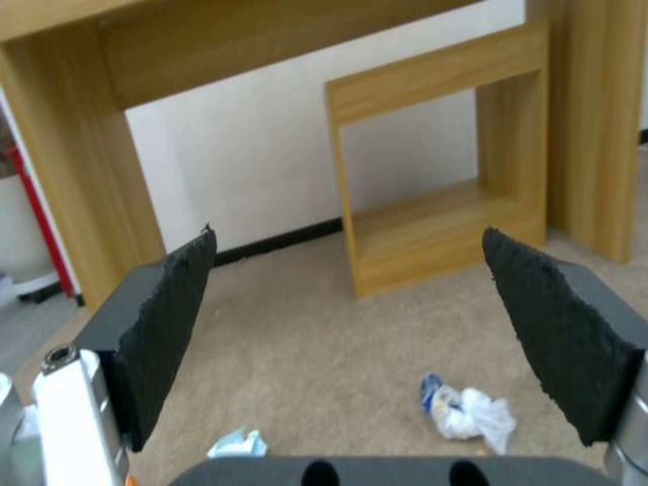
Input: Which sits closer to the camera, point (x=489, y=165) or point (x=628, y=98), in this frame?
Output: point (x=628, y=98)
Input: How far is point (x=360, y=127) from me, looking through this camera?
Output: approximately 1.43 m
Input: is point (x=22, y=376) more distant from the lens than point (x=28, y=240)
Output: nope
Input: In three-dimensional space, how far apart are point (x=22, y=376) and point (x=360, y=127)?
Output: approximately 1.46 m
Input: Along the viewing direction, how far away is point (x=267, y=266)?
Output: approximately 1.40 m
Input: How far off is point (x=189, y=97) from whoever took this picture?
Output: approximately 1.38 m
